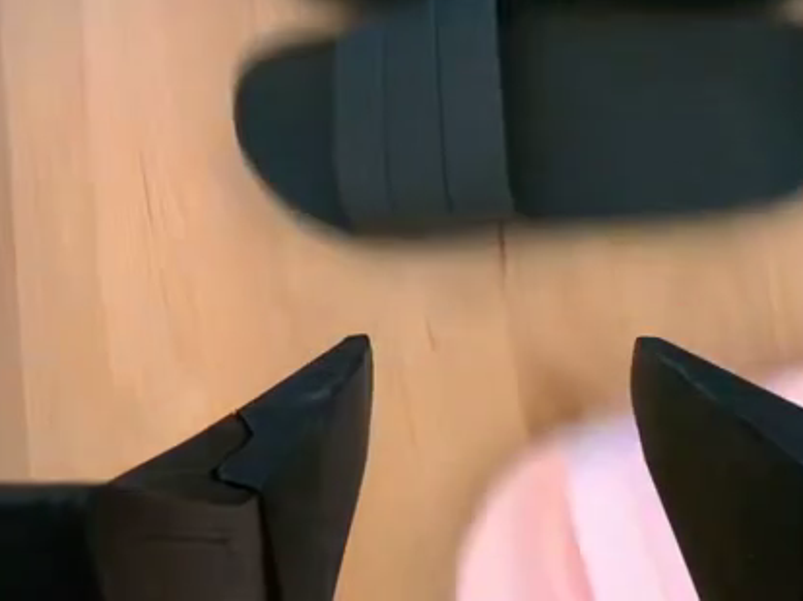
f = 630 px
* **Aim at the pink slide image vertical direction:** Down
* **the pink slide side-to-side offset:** Right by 0.041 m
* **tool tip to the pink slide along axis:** 0.086 m
